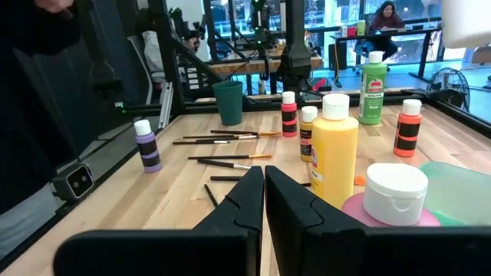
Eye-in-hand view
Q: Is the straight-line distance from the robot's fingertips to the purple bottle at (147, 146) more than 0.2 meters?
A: yes
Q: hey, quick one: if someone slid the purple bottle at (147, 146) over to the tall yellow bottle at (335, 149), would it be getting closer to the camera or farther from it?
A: closer
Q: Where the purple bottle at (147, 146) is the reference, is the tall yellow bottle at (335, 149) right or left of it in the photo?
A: right
